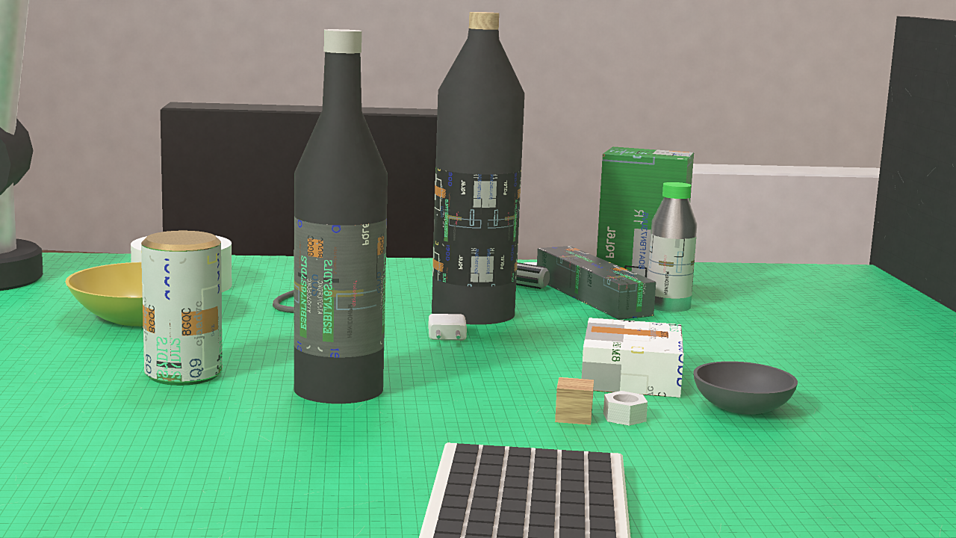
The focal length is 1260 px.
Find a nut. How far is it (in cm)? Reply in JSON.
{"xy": [625, 408], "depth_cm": 101.3}
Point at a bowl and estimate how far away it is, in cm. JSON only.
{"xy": [745, 382], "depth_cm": 109.9}
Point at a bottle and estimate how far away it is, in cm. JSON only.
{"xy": [673, 249], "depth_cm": 135.2}
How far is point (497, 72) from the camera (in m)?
1.246
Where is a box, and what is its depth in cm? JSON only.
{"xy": [633, 357], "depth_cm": 108.4}
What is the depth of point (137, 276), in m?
1.324
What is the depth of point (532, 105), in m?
4.155
